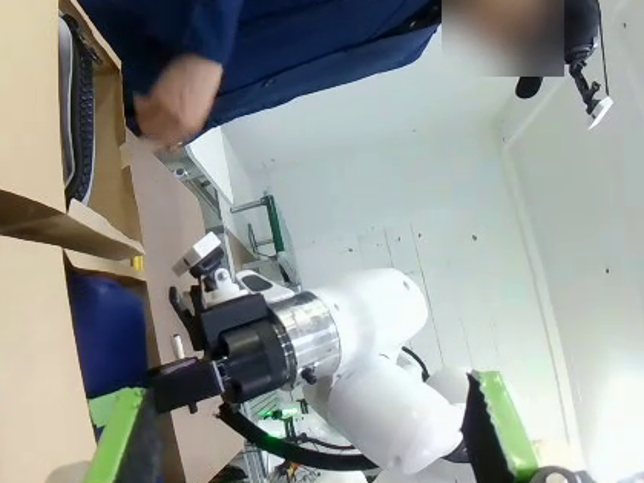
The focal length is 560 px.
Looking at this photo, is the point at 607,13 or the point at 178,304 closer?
the point at 178,304

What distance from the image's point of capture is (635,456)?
7.780ft

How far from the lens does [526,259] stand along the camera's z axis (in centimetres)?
357.9

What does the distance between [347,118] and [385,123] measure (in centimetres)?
27.3

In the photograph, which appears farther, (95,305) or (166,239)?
(166,239)

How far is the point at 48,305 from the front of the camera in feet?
1.12

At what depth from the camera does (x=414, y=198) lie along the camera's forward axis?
3734mm

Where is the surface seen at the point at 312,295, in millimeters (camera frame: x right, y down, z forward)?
(-9, 51, 525)

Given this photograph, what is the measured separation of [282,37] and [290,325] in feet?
1.61

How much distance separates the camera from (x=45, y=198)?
365 millimetres

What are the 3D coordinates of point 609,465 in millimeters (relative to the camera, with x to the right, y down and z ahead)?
(1596, 1233, 2627)

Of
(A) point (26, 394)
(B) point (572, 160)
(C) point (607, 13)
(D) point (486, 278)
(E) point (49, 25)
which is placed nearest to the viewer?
(A) point (26, 394)

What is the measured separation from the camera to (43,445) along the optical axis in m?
0.30

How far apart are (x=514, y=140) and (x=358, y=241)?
4.156ft

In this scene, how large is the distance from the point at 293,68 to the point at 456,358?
2.95 meters

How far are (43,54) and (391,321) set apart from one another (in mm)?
405

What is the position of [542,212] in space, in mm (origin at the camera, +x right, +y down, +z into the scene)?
(1381, -181, 3310)

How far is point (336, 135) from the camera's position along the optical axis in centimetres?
370.0

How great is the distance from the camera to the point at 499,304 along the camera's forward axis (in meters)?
3.52

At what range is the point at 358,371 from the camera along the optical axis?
53.5 centimetres

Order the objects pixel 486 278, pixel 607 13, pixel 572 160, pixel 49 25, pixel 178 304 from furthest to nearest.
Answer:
pixel 486 278
pixel 572 160
pixel 607 13
pixel 178 304
pixel 49 25

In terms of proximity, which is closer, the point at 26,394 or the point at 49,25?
the point at 26,394

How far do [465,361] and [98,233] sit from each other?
10.773 feet
